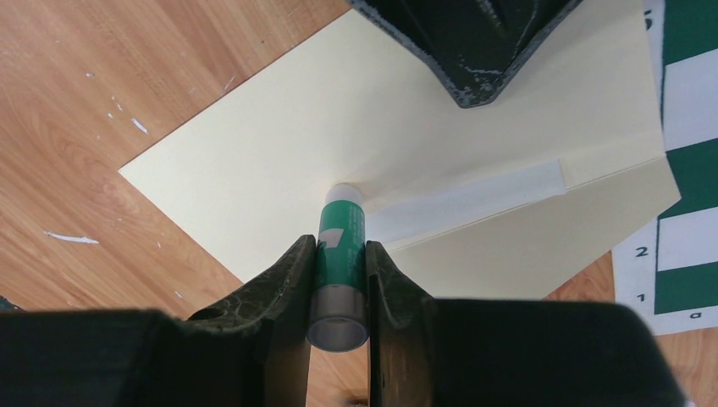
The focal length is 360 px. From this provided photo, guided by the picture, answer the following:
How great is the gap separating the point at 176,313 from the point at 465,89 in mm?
243

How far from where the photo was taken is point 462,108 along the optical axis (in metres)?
0.129

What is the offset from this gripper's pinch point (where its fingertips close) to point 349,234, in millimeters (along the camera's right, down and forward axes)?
(4, -5, -10)

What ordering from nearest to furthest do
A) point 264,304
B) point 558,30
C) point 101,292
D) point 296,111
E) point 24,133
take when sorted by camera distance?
point 264,304
point 558,30
point 296,111
point 24,133
point 101,292

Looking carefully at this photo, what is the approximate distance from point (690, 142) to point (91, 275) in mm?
331

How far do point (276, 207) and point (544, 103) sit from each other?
0.420 feet

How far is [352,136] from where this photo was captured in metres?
0.155

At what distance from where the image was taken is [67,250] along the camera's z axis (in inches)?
8.91

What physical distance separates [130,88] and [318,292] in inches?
4.70

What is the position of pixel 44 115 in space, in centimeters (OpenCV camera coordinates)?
(-14.4, -3.9, 16.6)

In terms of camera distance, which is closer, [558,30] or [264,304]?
[264,304]

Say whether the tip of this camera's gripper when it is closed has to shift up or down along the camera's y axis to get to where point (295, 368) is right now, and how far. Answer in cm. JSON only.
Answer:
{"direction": "down", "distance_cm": 2.7}

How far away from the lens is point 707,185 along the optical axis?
150 mm

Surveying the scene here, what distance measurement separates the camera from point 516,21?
9.2cm

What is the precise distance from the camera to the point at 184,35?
137mm

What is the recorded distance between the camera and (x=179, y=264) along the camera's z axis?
222 millimetres

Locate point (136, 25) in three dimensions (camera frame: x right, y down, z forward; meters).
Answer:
(-0.083, -0.067, 0.137)

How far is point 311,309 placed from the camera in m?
0.116

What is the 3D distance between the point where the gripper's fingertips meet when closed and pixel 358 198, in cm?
2.5

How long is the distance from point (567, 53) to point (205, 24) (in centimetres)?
13.1

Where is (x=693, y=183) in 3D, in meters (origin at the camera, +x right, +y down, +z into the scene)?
(0.142, -0.007, 0.151)

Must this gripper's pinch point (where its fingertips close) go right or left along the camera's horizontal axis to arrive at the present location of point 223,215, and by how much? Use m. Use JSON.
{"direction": "left", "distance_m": 0.064}

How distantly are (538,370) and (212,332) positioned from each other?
0.114 feet

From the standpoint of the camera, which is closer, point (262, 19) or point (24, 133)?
point (262, 19)

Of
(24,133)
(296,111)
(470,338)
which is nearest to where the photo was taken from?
(470,338)

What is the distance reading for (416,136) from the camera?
0.152 metres

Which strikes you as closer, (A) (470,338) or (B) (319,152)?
(A) (470,338)
